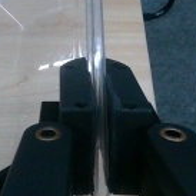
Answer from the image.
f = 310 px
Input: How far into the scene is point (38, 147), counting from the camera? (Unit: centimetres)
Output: 6.7 cm
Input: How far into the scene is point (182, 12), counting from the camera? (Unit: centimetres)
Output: 120.0 cm
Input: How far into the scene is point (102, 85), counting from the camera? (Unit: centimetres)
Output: 9.4 cm
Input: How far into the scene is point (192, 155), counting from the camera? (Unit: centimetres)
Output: 6.8 cm
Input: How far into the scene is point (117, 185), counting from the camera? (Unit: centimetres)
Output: 8.5 cm
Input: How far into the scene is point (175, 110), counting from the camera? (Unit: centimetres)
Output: 98.6 cm
